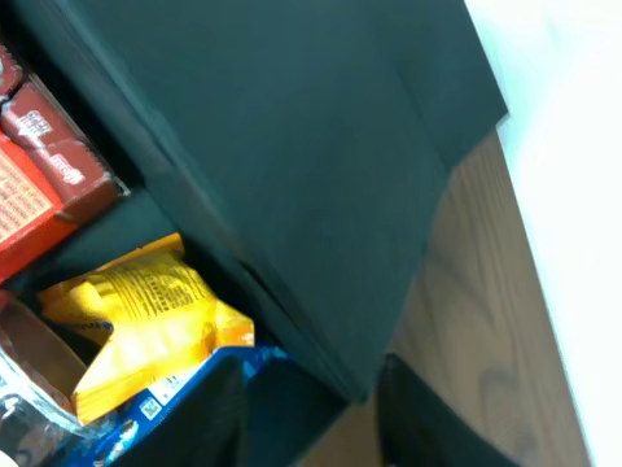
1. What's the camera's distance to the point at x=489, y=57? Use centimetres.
30.1 centimetres
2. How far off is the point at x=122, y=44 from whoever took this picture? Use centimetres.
12.4 centimetres
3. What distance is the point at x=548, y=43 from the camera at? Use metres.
0.265 metres
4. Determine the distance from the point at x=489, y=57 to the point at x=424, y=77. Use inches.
2.7 inches
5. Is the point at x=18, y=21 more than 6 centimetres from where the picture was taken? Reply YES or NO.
YES
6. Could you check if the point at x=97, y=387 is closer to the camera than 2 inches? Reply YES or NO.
NO
